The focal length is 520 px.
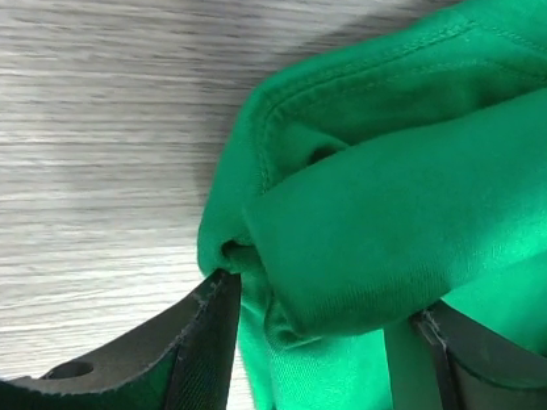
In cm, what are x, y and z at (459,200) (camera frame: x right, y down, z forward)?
(4.1, -0.1, 10.9)

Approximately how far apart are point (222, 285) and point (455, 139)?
64 millimetres

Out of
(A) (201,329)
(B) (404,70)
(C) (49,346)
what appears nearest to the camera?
(A) (201,329)

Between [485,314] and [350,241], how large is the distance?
8.8 centimetres

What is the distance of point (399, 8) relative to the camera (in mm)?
126

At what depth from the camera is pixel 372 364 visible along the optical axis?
171 mm

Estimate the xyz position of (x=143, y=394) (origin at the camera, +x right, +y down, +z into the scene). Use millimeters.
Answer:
(-15, 23, 63)

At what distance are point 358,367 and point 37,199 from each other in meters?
0.109

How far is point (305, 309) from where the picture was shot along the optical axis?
11.1 centimetres

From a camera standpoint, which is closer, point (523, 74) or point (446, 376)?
point (446, 376)

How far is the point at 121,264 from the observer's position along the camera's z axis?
0.531 ft

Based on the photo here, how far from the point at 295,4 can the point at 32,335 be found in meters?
0.133

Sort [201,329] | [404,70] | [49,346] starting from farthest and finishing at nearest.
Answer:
[49,346]
[404,70]
[201,329]

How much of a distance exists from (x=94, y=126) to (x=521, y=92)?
4.47 inches

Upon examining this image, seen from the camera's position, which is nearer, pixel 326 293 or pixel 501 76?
pixel 326 293

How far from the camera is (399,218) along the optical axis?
0.111 meters

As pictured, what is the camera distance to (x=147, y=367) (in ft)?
0.243

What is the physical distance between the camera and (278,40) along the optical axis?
0.127 m

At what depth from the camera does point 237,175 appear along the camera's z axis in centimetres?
13.3

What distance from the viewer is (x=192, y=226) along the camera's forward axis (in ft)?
0.517

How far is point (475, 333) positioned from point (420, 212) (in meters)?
0.031

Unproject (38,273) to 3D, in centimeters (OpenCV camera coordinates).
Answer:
(-6.9, 2.0, 15.9)

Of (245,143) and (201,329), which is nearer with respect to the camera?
(201,329)
